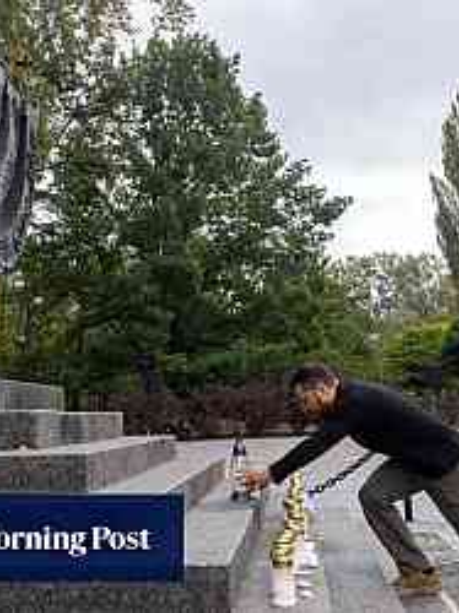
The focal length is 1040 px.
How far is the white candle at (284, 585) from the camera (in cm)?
471.9
